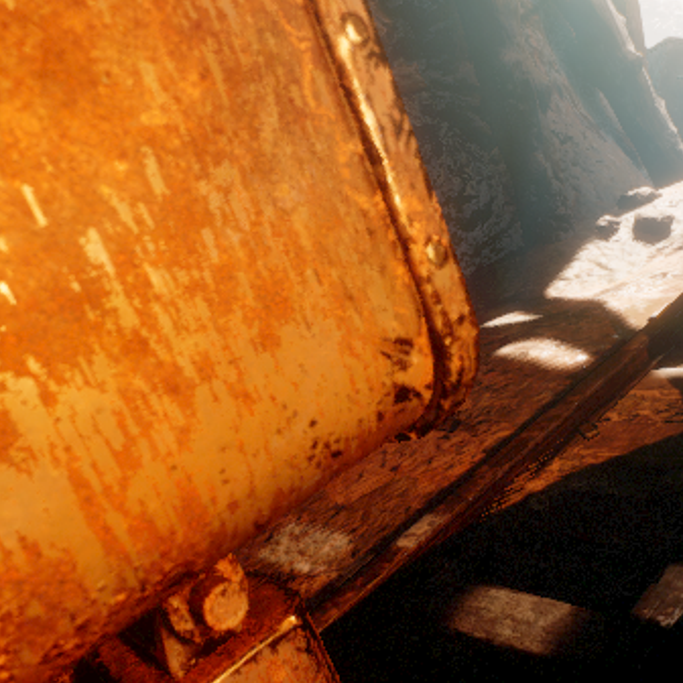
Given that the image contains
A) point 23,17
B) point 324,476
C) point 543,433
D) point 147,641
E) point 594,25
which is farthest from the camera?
point 594,25

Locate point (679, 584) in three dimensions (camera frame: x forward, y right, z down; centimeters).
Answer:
(117, 64, 46)

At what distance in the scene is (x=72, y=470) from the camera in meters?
0.46

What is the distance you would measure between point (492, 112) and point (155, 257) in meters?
4.96

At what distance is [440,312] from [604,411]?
1.74 meters

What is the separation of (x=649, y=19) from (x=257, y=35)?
197 ft

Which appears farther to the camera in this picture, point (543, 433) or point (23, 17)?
point (543, 433)

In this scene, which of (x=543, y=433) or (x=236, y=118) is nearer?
(x=236, y=118)

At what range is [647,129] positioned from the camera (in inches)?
236

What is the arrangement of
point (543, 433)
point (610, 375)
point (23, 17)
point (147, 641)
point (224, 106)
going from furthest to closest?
point (610, 375)
point (543, 433)
point (147, 641)
point (224, 106)
point (23, 17)

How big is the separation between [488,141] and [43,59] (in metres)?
5.20

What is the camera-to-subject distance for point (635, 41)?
657cm

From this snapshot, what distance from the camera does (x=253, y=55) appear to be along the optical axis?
0.58 m

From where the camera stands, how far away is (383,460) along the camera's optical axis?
243cm

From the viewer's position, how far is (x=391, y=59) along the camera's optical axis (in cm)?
468

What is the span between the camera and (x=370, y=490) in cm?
227

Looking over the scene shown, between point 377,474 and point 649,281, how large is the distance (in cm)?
214

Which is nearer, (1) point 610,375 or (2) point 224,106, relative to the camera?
(2) point 224,106

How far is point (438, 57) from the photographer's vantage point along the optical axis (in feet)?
16.4

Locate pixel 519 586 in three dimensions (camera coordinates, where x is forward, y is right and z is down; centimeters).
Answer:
(154, 44, 60)

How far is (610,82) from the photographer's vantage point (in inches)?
230

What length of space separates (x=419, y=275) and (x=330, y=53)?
8.7 inches

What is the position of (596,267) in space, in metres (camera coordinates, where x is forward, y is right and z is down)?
(4.55, 1.81, -0.51)
